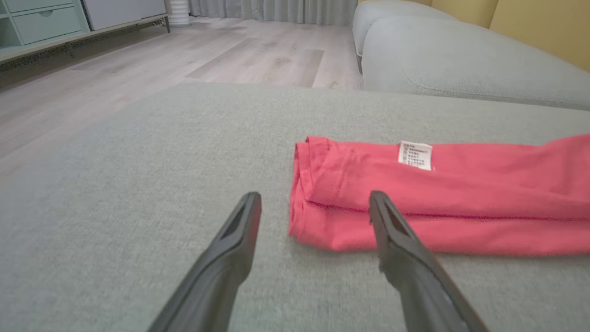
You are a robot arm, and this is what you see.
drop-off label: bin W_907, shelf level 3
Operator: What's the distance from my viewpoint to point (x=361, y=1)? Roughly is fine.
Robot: Around 8 ft.
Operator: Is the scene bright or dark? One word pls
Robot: Bright
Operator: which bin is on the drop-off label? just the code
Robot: W_907
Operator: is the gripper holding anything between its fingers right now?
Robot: No, the fingers are open with nothing gripped between them.
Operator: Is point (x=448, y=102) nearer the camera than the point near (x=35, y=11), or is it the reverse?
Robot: Point (x=448, y=102), it seems.
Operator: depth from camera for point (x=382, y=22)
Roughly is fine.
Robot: 4 ft from the camera.
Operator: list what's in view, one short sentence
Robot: A folded red cloth item with a white tag, two dark gripper fingers, a grey surface, a grey and yellow sofa, cabinets, a curtain and a wood-look floor.
